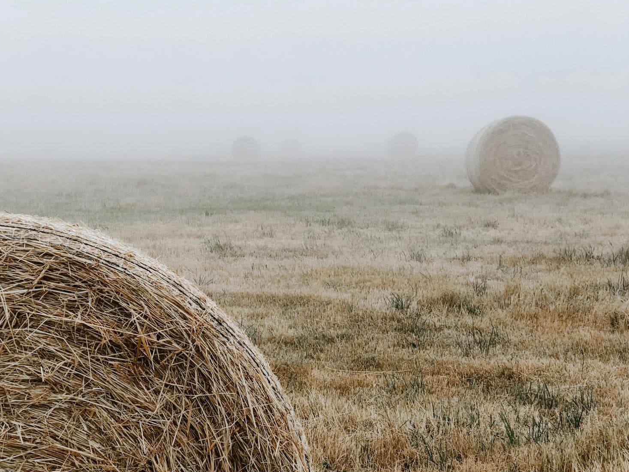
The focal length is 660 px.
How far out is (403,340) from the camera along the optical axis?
6.19 metres

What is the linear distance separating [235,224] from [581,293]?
24.4 ft

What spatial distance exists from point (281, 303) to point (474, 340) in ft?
7.44

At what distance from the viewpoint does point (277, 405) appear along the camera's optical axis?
305 centimetres

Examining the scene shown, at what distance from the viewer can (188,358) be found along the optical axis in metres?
2.82

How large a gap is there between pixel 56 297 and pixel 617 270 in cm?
749

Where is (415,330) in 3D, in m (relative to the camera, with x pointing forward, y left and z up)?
(6.45, -0.98, -0.92)

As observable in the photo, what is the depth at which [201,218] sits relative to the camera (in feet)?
46.7

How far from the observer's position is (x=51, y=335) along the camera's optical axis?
2715 millimetres

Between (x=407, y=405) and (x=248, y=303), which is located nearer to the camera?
(x=407, y=405)

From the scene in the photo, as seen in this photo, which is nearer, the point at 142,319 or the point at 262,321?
the point at 142,319

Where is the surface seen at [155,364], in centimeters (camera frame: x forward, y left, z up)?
(278, 67, -54)

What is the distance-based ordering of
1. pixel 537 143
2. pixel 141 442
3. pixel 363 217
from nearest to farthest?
pixel 141 442, pixel 363 217, pixel 537 143

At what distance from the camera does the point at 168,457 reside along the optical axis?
278cm

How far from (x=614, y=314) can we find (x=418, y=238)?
497cm

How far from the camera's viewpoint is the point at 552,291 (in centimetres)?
749

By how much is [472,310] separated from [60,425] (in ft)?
16.7

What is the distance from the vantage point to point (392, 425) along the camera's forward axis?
4300 millimetres

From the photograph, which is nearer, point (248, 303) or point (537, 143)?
point (248, 303)

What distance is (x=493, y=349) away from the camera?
19.2ft

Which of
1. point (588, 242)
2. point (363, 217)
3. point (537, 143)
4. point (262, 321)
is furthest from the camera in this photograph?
point (537, 143)

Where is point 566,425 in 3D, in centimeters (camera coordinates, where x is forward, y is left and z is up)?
(427, -162, -122)

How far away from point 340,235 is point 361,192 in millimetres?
7841
